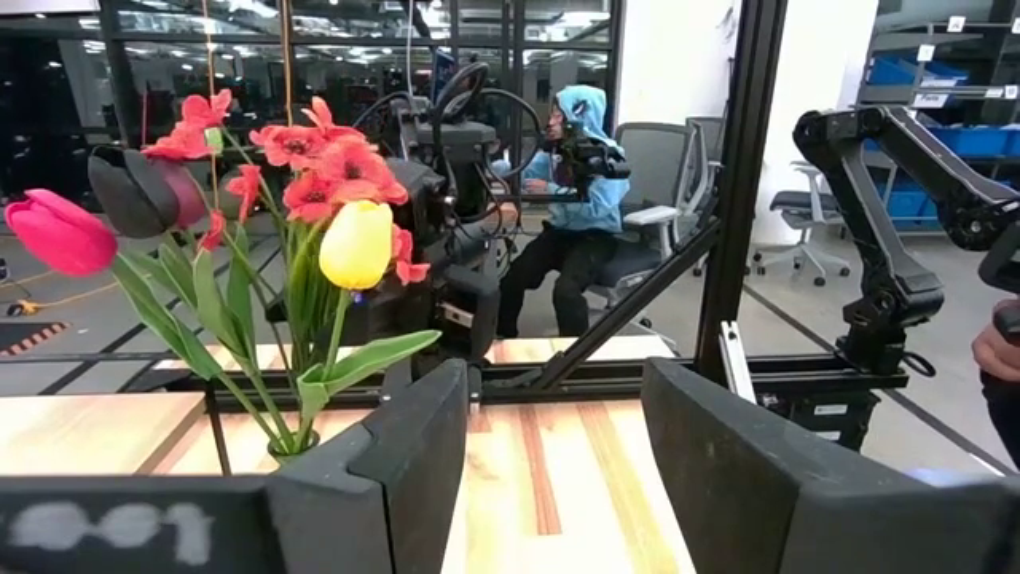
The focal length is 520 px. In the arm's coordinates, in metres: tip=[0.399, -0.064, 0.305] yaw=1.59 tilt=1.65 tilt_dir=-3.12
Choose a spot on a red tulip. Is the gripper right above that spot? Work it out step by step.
Red tulip: pixel (66, 236)
Where the gripper would land: below the image
Error right in the image ≈ -0.233 m
Error up in the image ≈ 0.150 m
Image right, in the arm's axes = (cos(yaw), sin(yaw)) = (cos(1.59), sin(1.59)) = (-0.019, 1.000)
Image up, in the arm's axes = (-sin(yaw), cos(yaw)) = (-1.000, -0.019)
Move = error right × image right + error up × image up = -0.233 × (-0.019, 1.000) + 0.150 × (-1.000, -0.019) = (-0.146, -0.236) m
New position = tip + move = (0.399, -0.064) + (-0.146, -0.236) = (0.253, -0.300) m
Distance to move = √((-0.146)² + (-0.236)²) = 0.278 m
Lined up (within 0.02 m)? 0.278 ≥ 0.02, so no
